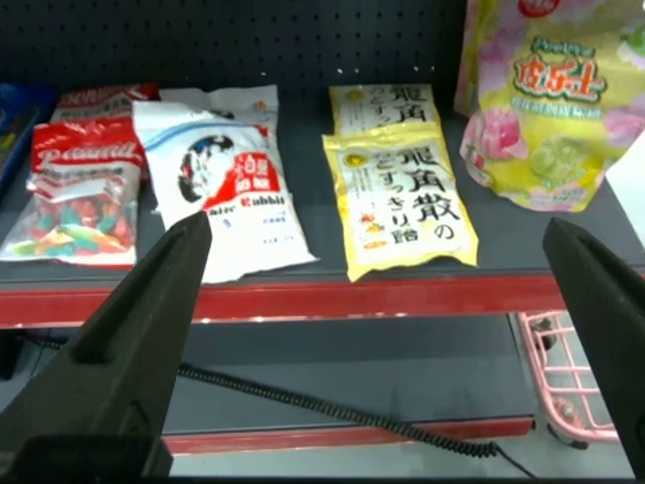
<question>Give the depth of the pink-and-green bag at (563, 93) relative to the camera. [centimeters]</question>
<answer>32.6cm, roughly.</answer>
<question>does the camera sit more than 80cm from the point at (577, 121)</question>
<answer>no</answer>
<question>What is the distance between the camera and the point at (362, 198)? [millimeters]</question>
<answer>About 380mm.</answer>
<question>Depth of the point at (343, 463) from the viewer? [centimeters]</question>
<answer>Estimated at 59.3cm.</answer>
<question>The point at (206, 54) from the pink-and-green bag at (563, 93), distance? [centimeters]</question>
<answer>~34.4cm</answer>
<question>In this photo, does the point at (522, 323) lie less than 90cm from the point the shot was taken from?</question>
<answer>yes</answer>
